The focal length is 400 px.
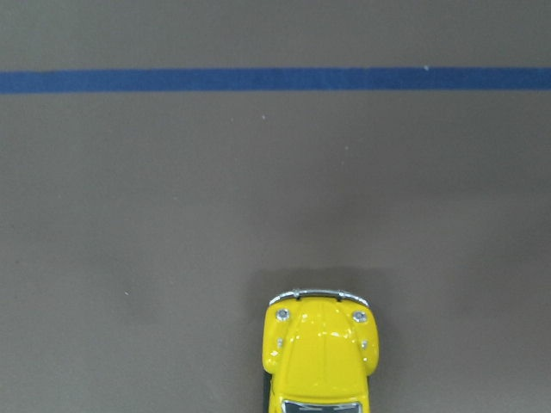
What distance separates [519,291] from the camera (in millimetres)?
191

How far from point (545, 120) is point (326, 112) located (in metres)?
0.10

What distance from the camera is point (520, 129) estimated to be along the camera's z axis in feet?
0.61

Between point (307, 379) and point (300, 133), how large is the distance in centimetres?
10.4

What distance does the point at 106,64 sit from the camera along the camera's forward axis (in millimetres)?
179

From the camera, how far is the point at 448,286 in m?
0.19

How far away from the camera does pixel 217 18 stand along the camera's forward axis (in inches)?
7.05

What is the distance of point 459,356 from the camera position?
0.629 ft

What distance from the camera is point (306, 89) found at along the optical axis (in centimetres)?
18.2

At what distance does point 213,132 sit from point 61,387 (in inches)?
5.49

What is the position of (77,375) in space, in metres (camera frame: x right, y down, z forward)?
(-0.093, 0.078, 0.186)

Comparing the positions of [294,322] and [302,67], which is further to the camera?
[302,67]

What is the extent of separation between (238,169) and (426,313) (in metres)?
0.11

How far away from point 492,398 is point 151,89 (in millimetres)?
218

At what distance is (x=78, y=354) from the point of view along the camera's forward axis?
0.18 meters

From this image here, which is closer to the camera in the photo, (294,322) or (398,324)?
(294,322)

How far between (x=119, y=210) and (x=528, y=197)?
19.1 centimetres

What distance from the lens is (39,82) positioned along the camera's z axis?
17.9 centimetres

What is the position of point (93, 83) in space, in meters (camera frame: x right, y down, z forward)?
(-0.082, -0.056, 0.180)

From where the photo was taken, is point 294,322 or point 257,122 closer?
point 294,322

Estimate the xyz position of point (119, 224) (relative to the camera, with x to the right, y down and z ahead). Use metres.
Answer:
(-0.072, 0.007, 0.183)
